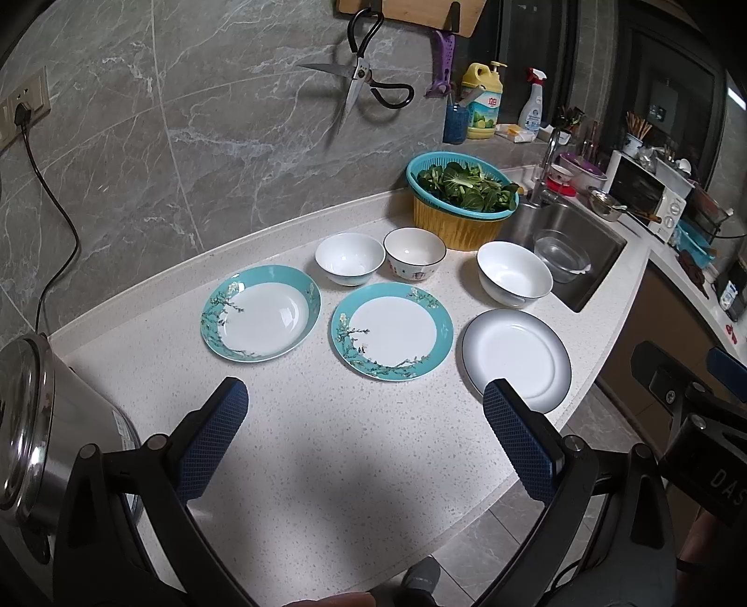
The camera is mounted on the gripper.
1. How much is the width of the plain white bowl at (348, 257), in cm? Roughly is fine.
Somewhere near 11 centimeters.
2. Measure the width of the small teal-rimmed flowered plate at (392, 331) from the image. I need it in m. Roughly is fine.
0.20 meters wide.
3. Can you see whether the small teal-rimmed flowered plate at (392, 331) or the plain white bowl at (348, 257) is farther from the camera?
That would be the plain white bowl.
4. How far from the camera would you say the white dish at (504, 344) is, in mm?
Its depth is about 445 millimeters.
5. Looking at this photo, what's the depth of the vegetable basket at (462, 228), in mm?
That's 566 millimeters.
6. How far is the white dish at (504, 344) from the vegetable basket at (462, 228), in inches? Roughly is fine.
Around 10 inches.
